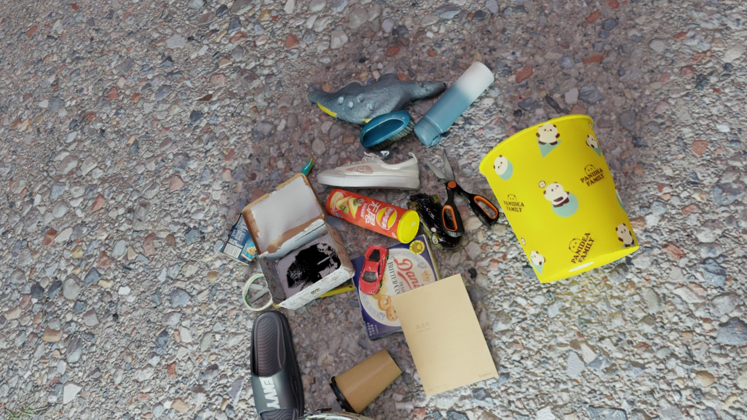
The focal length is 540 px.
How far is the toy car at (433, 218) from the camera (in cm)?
115.6
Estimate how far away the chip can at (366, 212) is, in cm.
117.5
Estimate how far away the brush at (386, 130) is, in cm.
123.7
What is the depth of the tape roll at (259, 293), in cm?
123.5
